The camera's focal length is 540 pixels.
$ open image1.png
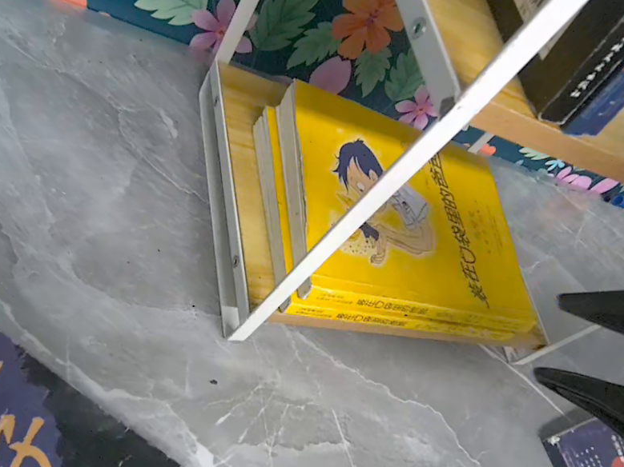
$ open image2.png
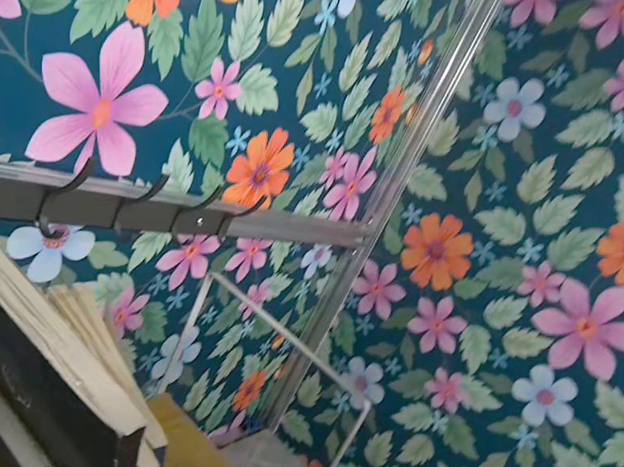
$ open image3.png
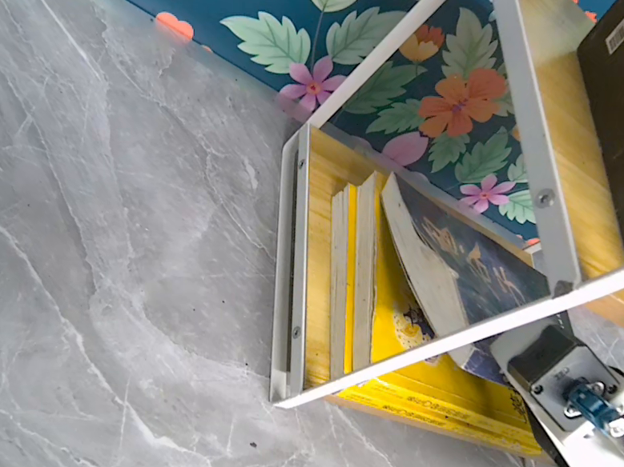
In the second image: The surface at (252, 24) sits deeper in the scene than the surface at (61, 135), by 105 mm.
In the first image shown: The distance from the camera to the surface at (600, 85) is 210 mm.
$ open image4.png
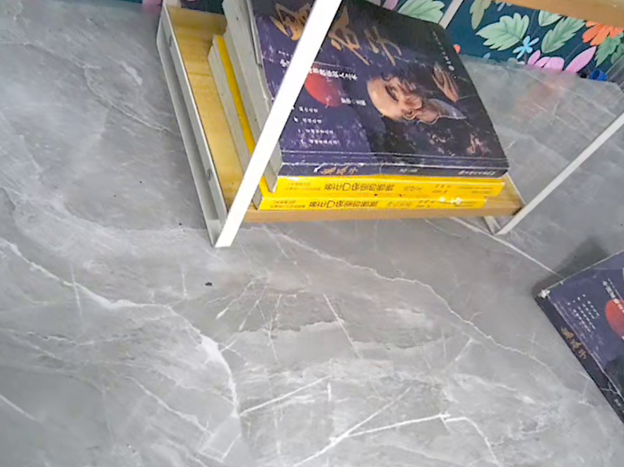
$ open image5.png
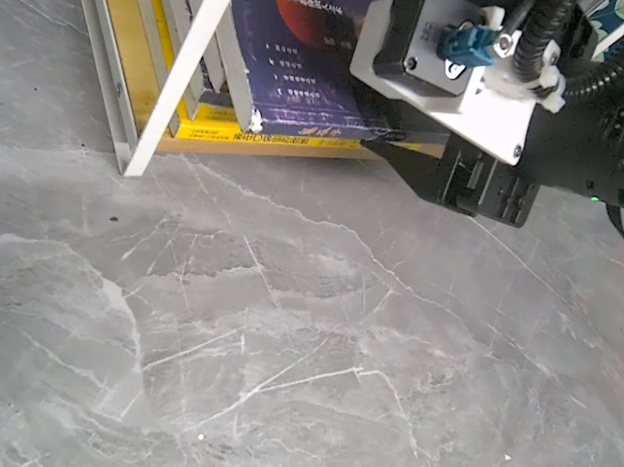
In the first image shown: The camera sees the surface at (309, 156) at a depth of 354 mm.
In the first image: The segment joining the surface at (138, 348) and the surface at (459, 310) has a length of 219 mm.
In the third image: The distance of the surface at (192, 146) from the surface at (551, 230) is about 257 mm.
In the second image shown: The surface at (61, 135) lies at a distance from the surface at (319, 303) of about 648 mm.
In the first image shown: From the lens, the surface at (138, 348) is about 302 mm away.
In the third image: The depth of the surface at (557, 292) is 206 mm.
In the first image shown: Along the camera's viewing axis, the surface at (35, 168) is 325 mm out.
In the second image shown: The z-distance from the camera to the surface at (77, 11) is 399 mm.
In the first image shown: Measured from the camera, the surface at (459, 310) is 382 mm away.
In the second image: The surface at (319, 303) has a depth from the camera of 1012 mm.
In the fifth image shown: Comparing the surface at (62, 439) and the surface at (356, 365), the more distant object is the surface at (356, 365).
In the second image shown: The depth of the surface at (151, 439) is 235 mm.
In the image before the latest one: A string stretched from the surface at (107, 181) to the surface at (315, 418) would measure 207 mm.
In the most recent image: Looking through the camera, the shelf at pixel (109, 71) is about 339 mm away.
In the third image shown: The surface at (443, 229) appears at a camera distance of 370 mm.
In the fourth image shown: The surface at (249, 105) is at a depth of 384 mm.
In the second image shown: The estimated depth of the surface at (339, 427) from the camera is 1008 mm.
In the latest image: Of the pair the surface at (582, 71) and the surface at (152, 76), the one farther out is the surface at (152, 76).
